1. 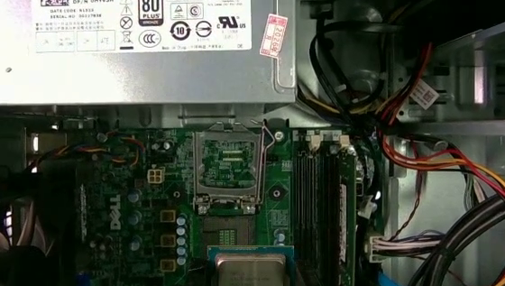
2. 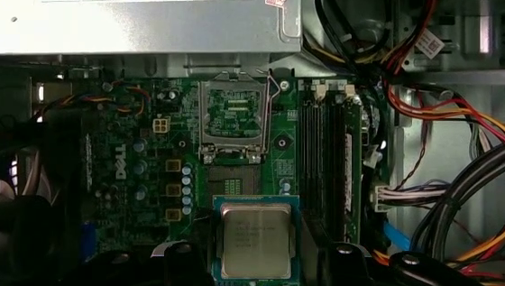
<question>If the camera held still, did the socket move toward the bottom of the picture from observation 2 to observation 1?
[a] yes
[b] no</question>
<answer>[a]</answer>
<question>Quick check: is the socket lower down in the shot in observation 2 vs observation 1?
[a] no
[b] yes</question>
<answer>[a]</answer>
